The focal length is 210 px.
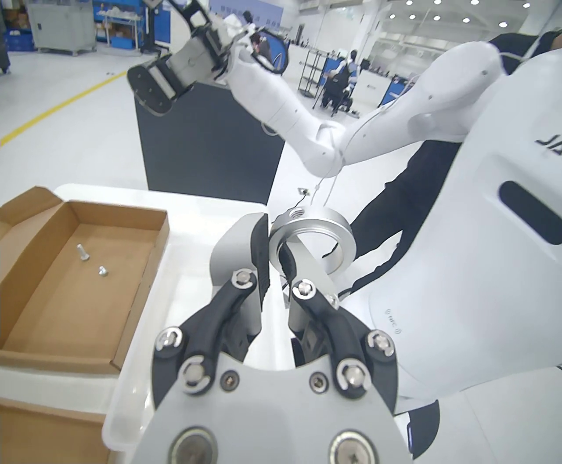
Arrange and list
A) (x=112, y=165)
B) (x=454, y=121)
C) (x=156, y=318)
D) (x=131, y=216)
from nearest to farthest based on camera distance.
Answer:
1. (x=454, y=121)
2. (x=156, y=318)
3. (x=131, y=216)
4. (x=112, y=165)

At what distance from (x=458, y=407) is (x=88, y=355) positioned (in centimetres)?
189.6

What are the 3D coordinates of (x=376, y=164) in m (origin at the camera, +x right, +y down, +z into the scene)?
(1.721, -1.182, 3.490)

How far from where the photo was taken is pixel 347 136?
1.500ft

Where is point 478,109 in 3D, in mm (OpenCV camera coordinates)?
(296, -181, 277)

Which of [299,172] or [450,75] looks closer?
[450,75]

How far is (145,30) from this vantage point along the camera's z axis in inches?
171.36

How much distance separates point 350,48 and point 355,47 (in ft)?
0.513

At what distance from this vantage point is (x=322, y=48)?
215.53 inches

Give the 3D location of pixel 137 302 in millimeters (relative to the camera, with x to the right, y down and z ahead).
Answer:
(-230, 114, 346)

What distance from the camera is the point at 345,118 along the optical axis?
4975 millimetres

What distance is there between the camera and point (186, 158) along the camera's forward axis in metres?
1.125

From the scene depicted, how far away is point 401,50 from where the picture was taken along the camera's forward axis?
503.5 cm

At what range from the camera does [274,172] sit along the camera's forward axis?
1272 mm

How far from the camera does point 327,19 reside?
5075 mm

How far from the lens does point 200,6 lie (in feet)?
0.894

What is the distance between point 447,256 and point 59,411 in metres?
0.509

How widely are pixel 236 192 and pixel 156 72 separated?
1086 mm

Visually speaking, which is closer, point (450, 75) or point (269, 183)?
point (450, 75)

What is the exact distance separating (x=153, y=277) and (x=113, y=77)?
464.5cm

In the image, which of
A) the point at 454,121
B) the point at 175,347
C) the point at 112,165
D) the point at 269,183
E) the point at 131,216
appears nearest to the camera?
the point at 175,347

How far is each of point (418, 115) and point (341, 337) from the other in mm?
425

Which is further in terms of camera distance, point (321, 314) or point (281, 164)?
point (281, 164)
